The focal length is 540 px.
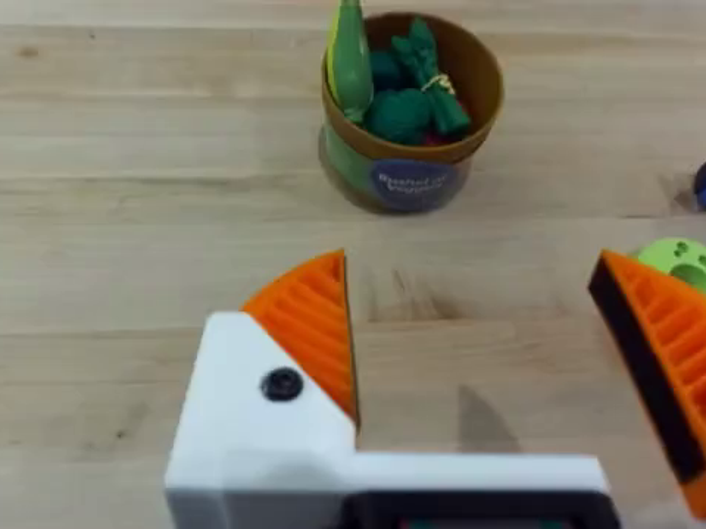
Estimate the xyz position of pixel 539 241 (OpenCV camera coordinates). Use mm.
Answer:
(154, -19, 449)

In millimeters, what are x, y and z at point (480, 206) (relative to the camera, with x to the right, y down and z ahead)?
(106, -48, 449)

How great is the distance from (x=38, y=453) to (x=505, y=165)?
0.415 meters

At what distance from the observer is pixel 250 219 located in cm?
42.1

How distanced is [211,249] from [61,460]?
175 millimetres

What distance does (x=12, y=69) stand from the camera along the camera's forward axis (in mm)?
411

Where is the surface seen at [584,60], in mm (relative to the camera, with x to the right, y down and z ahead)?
(212, -186, 497)

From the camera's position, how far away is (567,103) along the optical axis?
0.490 meters

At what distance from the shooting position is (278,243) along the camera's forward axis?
41.7cm

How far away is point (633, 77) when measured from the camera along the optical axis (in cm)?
50.4

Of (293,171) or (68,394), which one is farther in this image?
(293,171)

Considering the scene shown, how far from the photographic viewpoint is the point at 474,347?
0.394 metres

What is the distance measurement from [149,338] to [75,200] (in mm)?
124

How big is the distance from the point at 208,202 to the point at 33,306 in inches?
5.76

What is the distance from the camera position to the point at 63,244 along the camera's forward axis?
1.295 feet

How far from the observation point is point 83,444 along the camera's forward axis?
0.350 metres

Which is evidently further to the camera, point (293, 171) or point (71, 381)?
point (293, 171)

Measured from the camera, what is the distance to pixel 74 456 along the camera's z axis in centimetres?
34.8

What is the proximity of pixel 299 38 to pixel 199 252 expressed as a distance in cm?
19.8

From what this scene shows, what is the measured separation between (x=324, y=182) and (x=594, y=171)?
0.241m
